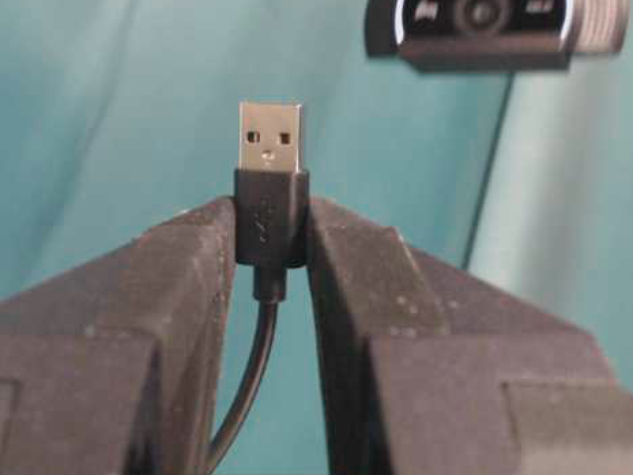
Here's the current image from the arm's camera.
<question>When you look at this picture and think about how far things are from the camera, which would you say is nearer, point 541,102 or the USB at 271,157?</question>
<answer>USB at 271,157</answer>
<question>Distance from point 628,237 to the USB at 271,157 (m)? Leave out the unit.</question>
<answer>0.492</answer>
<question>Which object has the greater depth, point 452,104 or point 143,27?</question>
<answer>point 452,104</answer>
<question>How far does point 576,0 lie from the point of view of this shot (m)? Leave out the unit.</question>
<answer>0.199</answer>
